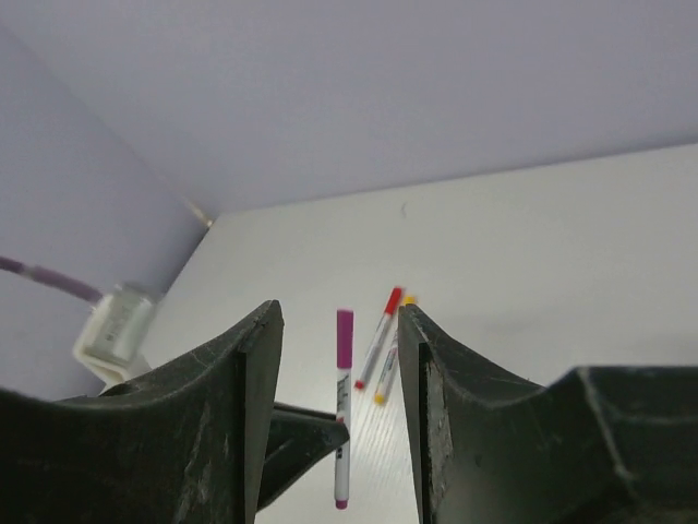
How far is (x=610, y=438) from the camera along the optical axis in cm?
3.2

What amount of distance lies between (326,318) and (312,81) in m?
0.336

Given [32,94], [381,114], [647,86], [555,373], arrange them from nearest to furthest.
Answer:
[555,373]
[647,86]
[381,114]
[32,94]

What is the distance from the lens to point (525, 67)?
0.505 m

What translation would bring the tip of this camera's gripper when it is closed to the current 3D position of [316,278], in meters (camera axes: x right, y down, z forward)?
(-0.059, 0.014, 0.513)

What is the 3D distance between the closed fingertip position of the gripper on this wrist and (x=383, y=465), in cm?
33.8

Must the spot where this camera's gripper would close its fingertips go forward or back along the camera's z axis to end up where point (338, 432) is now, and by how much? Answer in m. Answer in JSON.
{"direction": "forward", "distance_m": 0.144}

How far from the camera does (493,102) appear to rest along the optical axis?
21.76 inches

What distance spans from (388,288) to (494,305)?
0.480ft

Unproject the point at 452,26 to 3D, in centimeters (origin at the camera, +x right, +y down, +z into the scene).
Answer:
(11.0, -26.8, 49.2)

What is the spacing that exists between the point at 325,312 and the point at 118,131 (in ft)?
1.905

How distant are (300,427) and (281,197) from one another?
621 mm

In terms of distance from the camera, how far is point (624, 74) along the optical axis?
1.569 ft

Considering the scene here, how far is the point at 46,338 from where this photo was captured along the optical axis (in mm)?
718

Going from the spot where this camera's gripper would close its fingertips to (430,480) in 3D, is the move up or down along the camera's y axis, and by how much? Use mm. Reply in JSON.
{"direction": "down", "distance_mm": 30}

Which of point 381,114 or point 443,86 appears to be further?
point 381,114

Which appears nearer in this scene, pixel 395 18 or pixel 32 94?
pixel 395 18

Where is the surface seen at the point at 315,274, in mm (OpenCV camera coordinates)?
(-65, 24, 670)

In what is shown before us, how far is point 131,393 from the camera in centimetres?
7.1

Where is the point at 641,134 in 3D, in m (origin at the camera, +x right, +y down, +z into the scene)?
(0.354, -0.154, 0.528)

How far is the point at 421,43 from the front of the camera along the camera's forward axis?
1.700ft

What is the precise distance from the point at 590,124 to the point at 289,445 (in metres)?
0.518

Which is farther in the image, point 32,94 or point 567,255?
point 32,94

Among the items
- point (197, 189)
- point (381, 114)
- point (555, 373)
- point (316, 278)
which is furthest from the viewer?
point (197, 189)

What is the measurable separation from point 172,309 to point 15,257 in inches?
10.09

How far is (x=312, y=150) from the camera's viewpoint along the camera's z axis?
0.719m

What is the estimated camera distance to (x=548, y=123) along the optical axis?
0.555 meters
